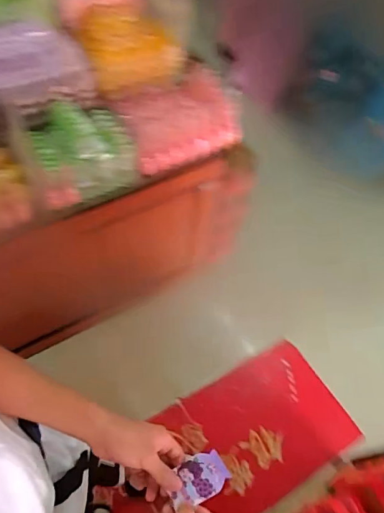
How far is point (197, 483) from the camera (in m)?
0.493
